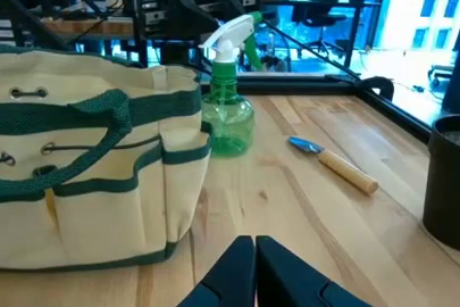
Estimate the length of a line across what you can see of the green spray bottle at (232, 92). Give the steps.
Actual size: about 16.3 cm
Edges: (231, 21), (233, 156)
Apparent size = sqrt((233 - 231)^2 + (156 - 21)^2) = 135 px
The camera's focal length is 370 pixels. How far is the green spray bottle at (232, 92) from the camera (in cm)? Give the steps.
Depth = focal length * actual size / apparent size = 370 * 16.3 / 135 = 44.7 cm
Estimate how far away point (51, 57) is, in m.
0.295
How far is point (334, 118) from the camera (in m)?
0.627
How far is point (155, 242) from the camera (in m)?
0.288
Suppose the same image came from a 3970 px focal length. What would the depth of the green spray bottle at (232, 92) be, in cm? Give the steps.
Depth = focal length * actual size / apparent size = 3970 * 16.3 / 135 = 479.3 cm
